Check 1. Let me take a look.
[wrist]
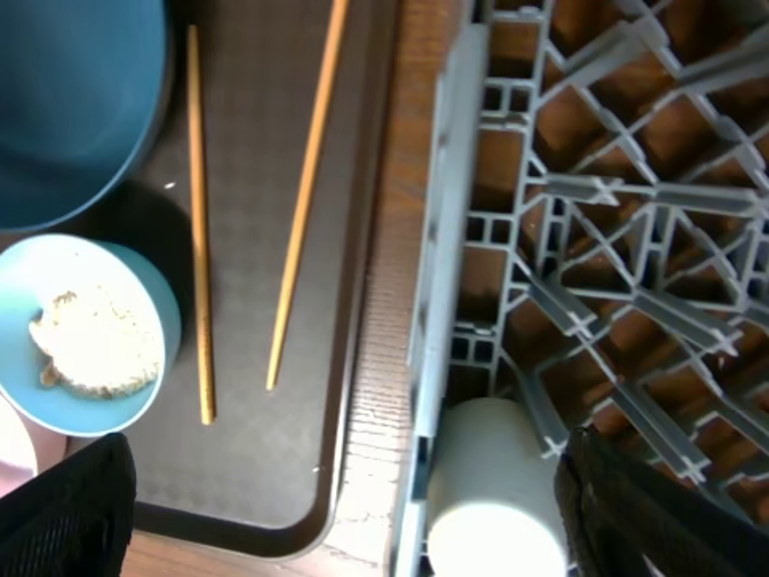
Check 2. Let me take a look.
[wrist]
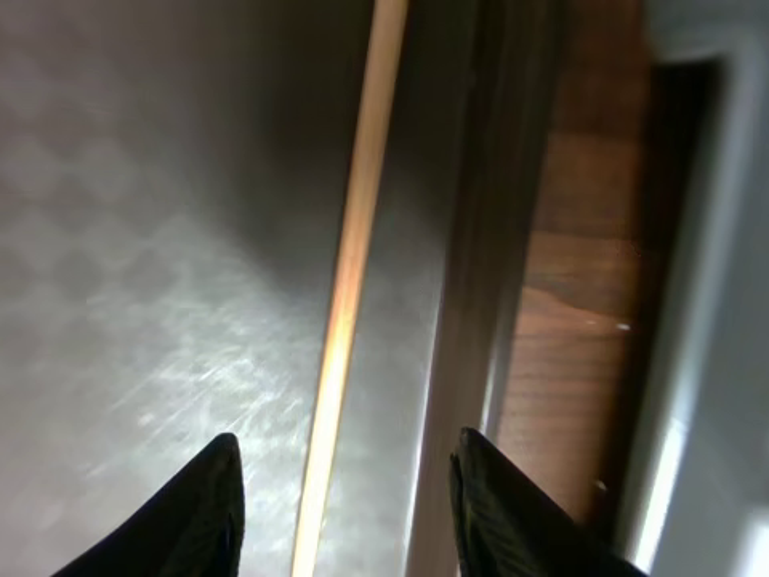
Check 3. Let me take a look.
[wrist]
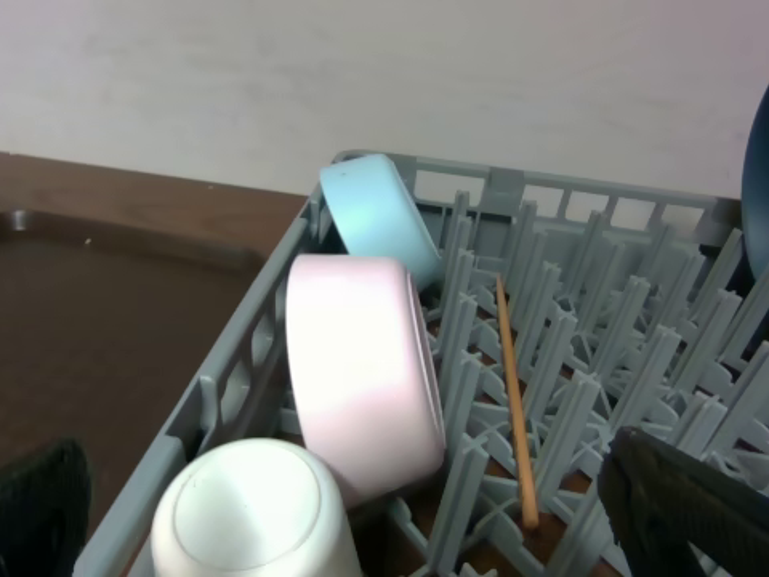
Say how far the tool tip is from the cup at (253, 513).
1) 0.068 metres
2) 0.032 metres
1)
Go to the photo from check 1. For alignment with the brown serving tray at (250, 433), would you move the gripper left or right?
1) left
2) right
1)
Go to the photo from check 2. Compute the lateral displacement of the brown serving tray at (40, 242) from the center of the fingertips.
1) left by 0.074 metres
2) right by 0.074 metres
1)
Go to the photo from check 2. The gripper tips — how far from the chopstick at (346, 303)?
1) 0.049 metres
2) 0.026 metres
1)
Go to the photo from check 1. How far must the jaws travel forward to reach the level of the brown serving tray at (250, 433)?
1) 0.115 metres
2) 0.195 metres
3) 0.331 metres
2)
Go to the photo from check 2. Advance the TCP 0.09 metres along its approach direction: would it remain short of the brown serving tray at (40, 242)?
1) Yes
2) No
2)
